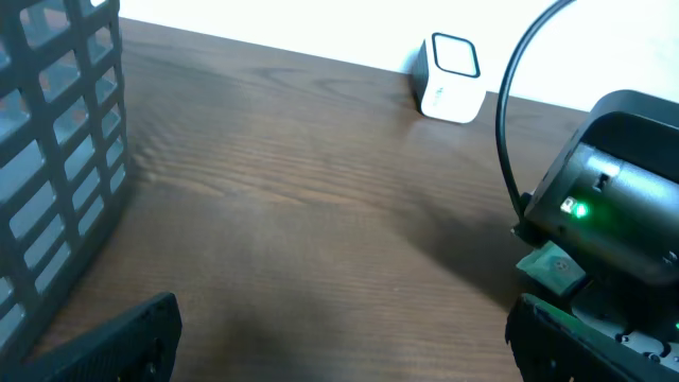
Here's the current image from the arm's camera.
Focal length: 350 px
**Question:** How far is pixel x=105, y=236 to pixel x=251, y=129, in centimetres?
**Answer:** 18

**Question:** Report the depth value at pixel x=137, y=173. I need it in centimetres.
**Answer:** 30

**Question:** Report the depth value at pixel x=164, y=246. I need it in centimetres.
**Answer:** 26

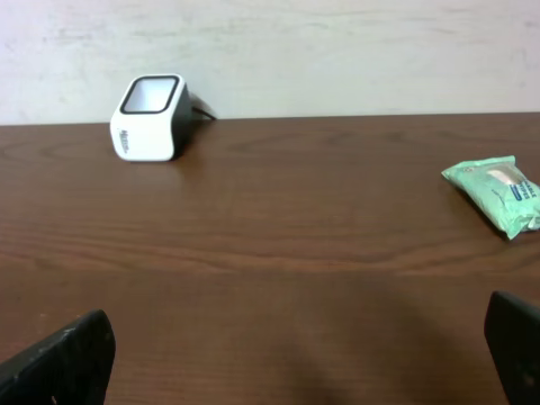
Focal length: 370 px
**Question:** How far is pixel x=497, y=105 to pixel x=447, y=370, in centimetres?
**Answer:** 46

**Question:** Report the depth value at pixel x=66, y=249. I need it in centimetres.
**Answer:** 38

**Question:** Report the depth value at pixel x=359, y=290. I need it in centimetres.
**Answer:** 30

